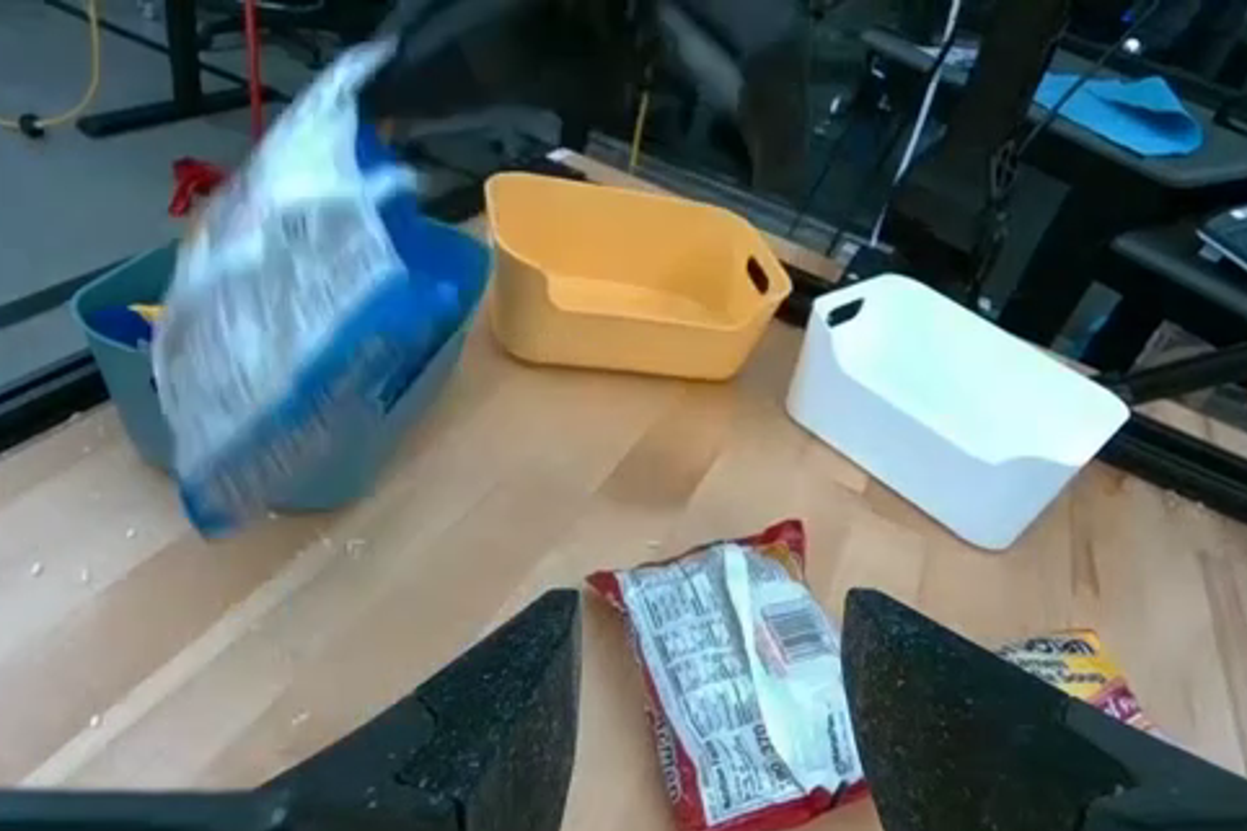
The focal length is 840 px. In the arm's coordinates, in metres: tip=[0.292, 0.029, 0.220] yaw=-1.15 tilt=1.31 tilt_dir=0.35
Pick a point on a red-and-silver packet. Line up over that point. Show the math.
Red-and-silver packet: at (741, 687)
Going straight down, the gripper lands: below the picture
Offset right in the picture ≈ 0.090 m
Offset up in the picture ≈ 0.161 m
Picture right, in the arm's axes = (cos(yaw), sin(yaw)) = (cos(-1.15), sin(-1.15)) = (0.408, -0.913)
Picture up, in the arm's axes = (-sin(yaw), cos(yaw)) = (0.913, 0.408)
Move = offset right × picture right + offset up × picture up = 0.090 × (0.408, -0.913) + 0.161 × (0.913, 0.408) = (0.184, -0.016) m
New position = tip + move = (0.292, 0.029) + (0.184, -0.016) = (0.476, 0.013) m
Distance to move = √(0.184² + (-0.016)²) = 0.185 m
Lined up before the move (within 0.02 m)? 0.185 ≥ 0.02, so no
